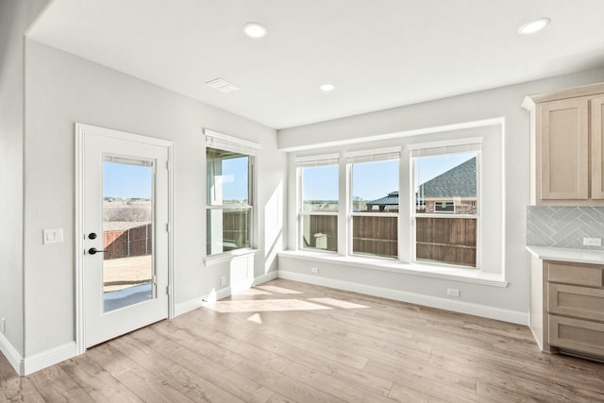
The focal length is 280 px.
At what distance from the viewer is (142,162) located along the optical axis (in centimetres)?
308

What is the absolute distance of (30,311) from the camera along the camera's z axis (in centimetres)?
228

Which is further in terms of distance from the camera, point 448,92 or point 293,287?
point 293,287

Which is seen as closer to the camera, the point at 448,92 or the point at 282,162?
the point at 448,92

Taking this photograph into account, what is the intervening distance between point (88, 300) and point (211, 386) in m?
1.50

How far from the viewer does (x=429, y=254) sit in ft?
13.4

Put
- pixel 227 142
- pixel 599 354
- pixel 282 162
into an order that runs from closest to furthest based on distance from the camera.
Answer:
pixel 599 354 → pixel 227 142 → pixel 282 162

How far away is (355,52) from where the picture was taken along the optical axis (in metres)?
2.50

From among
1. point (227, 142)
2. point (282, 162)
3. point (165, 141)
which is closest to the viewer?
point (165, 141)

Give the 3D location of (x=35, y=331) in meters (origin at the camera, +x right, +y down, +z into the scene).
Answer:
(-2.23, 1.09, 2.30)

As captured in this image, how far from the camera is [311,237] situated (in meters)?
5.22

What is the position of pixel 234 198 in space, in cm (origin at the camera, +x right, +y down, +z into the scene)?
(-107, -4, 436)

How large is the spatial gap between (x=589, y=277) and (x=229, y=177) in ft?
13.8

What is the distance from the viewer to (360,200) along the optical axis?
467 cm

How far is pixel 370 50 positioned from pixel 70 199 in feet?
9.93

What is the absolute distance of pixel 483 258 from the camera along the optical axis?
11.9 feet

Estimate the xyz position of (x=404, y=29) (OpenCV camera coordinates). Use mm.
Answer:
(803, -1347, 2158)

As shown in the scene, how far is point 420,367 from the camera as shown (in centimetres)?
236

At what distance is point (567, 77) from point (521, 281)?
88.5 inches

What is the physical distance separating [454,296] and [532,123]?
2.21 metres

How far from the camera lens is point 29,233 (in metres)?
2.28

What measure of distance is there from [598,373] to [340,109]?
379 cm

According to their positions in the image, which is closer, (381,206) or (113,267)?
(113,267)
